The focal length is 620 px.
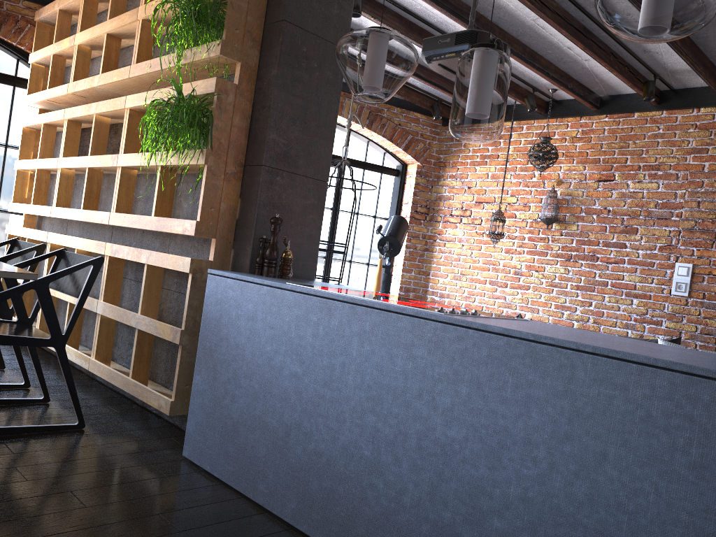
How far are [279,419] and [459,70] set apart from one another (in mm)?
1423

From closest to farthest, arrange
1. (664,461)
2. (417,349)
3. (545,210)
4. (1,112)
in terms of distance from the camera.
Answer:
1. (664,461)
2. (417,349)
3. (545,210)
4. (1,112)

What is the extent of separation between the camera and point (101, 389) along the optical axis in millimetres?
3679

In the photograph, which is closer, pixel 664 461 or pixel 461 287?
pixel 664 461

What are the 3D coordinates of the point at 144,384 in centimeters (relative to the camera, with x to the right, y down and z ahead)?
(-110, 58, 320)

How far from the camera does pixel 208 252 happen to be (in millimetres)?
3107

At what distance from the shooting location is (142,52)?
137 inches

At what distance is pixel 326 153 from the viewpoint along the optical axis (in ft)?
10.2

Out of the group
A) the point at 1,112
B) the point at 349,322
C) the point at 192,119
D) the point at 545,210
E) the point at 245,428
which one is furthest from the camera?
the point at 1,112

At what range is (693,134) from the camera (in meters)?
4.95

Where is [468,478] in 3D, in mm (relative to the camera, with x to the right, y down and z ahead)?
(301, 560, 1686)

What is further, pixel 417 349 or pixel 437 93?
pixel 437 93

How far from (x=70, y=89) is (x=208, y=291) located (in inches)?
89.4

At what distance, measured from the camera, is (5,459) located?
95.8 inches

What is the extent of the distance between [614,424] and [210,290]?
177cm

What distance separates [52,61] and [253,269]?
109 inches

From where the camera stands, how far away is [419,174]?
6.67 m

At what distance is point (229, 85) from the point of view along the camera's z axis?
285 cm

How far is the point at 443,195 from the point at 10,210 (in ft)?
13.3

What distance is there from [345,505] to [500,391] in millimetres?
701

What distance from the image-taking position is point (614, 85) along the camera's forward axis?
5148 millimetres

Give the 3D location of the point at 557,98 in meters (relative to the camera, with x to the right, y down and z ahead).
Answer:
(1.84, -1.60, 5.72)

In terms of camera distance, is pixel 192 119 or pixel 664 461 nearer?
pixel 664 461
